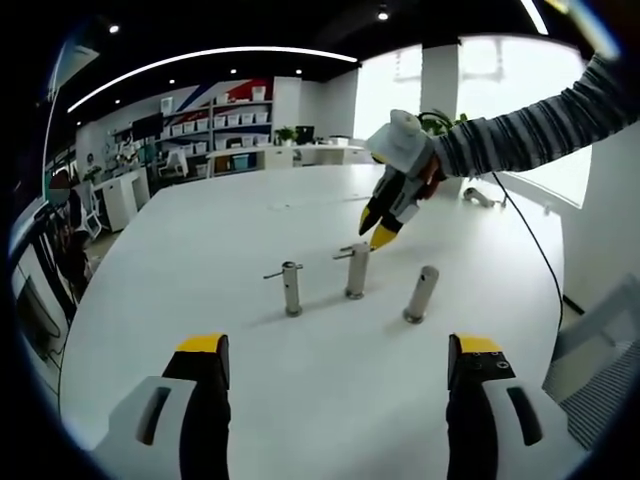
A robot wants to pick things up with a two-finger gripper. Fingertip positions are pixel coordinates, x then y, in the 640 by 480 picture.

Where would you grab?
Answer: [[337, 267], [378, 275]]

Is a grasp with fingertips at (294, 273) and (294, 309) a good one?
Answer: Yes

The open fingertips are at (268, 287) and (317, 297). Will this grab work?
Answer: Yes

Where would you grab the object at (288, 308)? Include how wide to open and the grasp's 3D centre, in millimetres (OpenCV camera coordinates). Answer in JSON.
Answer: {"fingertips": [[284, 309], [298, 273]], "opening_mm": 54, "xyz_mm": [-41, 44, 205]}

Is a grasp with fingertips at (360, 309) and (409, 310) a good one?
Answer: No

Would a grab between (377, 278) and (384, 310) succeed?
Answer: No

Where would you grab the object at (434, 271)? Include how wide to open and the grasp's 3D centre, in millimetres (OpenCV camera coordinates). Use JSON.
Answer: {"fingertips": [[415, 280], [427, 310]], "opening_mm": 46, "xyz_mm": [91, 51, 202]}

